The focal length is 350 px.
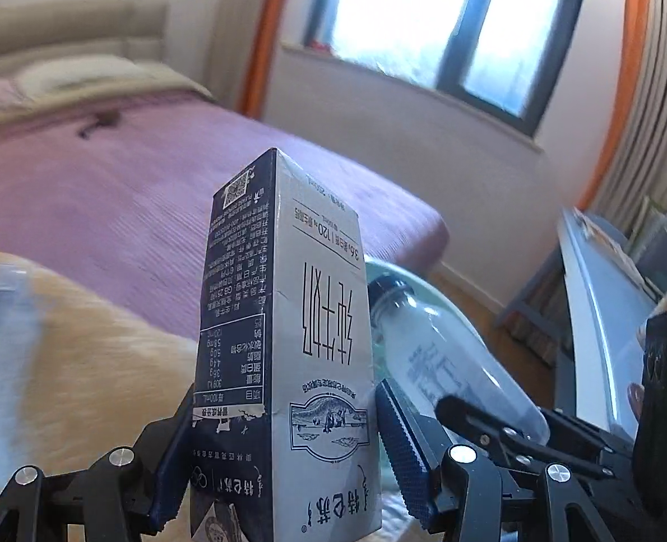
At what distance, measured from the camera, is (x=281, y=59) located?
187.8 cm

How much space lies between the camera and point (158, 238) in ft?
1.888

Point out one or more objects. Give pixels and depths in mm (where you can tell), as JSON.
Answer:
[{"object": "pale blue desk", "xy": [602, 290]}, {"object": "bottle", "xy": [440, 357]}, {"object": "orange wooden table", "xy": [92, 369], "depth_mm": 157}]

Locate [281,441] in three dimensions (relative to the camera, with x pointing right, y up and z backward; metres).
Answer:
(-0.012, -0.041, -0.075)

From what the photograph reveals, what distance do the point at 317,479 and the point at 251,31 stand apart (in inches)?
92.49

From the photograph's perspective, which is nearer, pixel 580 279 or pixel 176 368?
pixel 176 368

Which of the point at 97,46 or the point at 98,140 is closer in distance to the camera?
the point at 98,140

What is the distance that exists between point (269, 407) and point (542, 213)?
5.670ft

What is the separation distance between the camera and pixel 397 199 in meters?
1.129

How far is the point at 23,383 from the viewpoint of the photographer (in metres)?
0.125

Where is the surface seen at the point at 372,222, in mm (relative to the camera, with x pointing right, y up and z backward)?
(104, 130, -906)

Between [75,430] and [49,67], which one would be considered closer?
[75,430]

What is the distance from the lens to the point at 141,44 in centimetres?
150.5

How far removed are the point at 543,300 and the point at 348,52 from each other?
5.722 ft

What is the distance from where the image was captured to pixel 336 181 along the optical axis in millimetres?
1066

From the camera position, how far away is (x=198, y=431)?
8.4 centimetres

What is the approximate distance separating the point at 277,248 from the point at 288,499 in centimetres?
6.7

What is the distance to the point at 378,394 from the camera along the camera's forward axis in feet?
0.359
